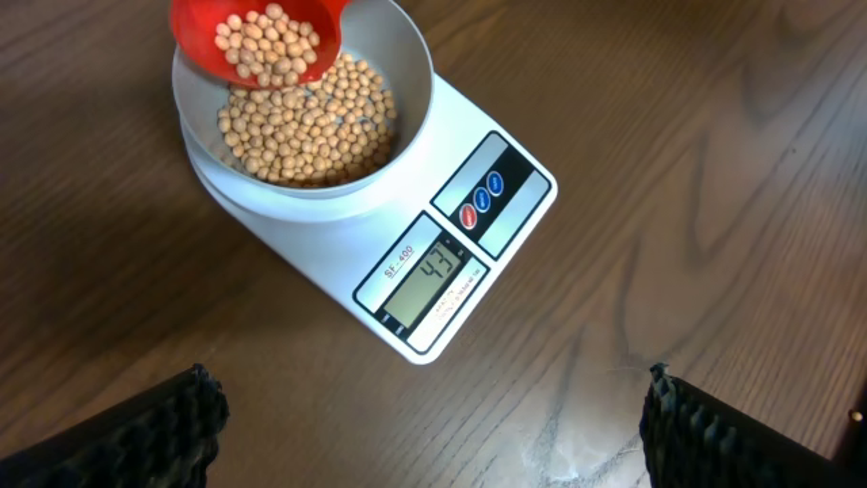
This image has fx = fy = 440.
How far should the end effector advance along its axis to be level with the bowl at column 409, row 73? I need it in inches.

7.3

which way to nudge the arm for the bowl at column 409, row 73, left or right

left

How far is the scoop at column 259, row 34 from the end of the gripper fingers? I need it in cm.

18.4

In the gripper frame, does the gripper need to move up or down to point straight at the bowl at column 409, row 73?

up

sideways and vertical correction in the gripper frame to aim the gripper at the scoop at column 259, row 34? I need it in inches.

left 3.2 and up 2.8

